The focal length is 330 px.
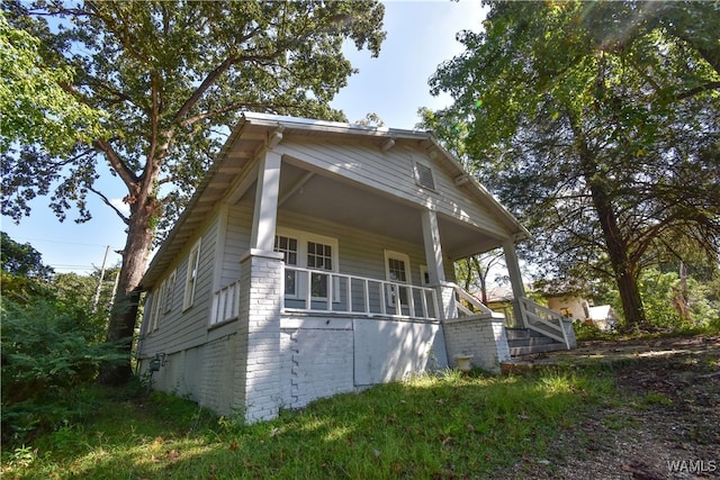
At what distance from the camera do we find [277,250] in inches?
321

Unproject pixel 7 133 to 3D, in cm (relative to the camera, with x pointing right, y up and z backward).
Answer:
(-716, 217, -675)

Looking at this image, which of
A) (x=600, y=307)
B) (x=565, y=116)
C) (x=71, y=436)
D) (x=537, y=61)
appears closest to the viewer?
(x=71, y=436)

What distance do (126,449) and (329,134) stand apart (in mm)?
5676

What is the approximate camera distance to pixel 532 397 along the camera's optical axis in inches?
165

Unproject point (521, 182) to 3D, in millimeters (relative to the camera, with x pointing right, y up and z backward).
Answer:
(5821, 2069, -11992)

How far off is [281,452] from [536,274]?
13.9 meters

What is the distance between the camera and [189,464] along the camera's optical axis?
3.31m

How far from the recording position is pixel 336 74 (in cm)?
1407

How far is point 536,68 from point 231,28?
33.4 ft

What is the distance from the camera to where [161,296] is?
12.1 metres

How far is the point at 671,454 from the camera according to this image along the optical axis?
2816mm

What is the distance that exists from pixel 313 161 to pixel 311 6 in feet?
32.3

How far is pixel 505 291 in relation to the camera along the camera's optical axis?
2812cm

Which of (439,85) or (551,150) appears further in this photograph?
(551,150)

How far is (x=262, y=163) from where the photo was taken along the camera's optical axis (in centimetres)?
571

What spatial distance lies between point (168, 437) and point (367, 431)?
2.83m

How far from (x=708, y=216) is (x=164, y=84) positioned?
56.6ft

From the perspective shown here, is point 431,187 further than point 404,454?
Yes

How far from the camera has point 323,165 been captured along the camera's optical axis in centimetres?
630

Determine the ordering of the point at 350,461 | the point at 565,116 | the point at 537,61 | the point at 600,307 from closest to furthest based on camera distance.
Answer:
the point at 350,461
the point at 537,61
the point at 565,116
the point at 600,307

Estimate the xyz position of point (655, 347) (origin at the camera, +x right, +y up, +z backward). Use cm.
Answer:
(589, -215, -663)
